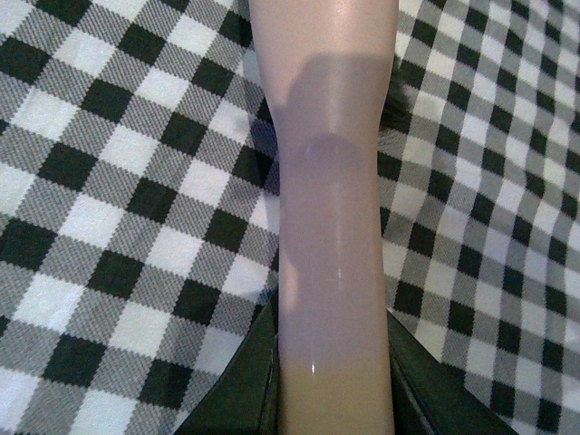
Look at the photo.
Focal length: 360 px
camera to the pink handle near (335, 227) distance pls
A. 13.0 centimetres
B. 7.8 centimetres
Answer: B
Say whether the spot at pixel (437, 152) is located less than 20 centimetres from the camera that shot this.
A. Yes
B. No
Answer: A
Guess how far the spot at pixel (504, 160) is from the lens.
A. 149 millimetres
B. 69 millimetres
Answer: A
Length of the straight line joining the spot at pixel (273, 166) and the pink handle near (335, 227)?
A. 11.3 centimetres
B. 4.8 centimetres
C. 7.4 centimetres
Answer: B
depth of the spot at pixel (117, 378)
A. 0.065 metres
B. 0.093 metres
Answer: B
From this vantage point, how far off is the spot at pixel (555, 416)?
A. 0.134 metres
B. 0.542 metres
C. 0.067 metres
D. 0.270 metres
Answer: A
